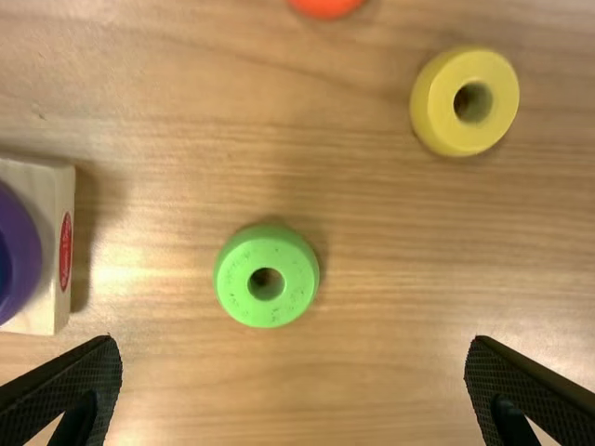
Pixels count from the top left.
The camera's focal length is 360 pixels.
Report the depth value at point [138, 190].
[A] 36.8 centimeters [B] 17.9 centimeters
B
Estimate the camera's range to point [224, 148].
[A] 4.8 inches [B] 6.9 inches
B
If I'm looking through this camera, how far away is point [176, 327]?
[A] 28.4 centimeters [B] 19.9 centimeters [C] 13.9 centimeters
B
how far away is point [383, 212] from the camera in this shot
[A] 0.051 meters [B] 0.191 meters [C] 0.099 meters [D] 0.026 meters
B
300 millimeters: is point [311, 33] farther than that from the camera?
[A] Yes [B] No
B
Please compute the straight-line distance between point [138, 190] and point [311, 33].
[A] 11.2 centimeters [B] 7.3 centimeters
A
